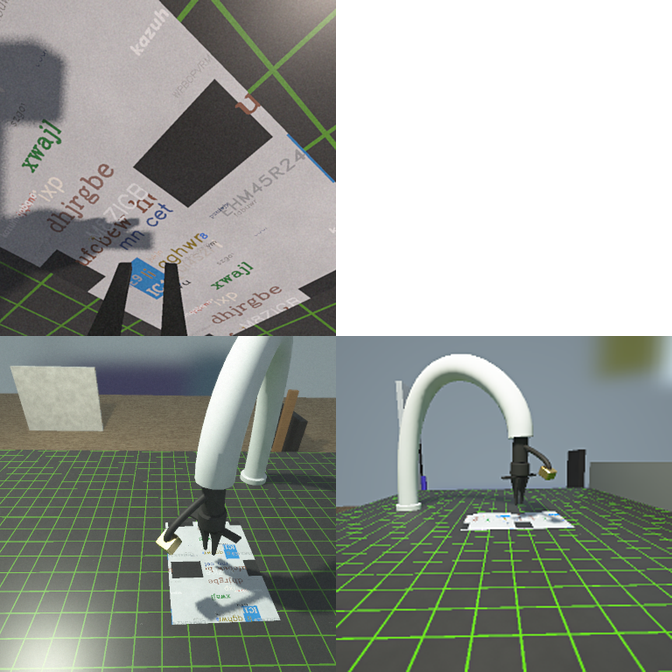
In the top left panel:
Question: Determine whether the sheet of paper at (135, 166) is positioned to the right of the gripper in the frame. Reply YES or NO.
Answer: NO

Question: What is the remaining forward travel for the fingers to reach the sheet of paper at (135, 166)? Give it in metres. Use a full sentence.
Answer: Moving straight along its axis, the tool tip reaches the level of the sheet of paper at (135, 166) after 0.046 metres.

